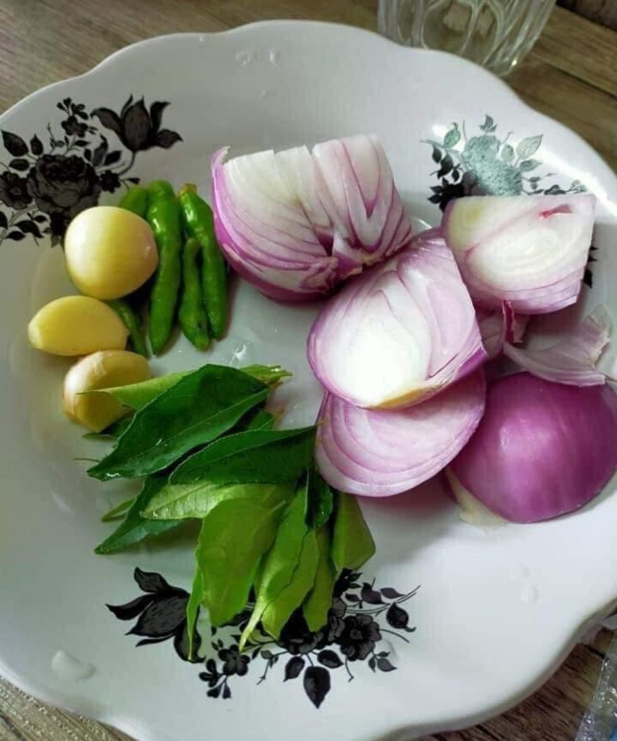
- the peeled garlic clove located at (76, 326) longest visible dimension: 3.2 centimeters.
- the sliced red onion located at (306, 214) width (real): 6.2 centimeters.
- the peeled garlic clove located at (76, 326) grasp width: 1.9 centimeters.
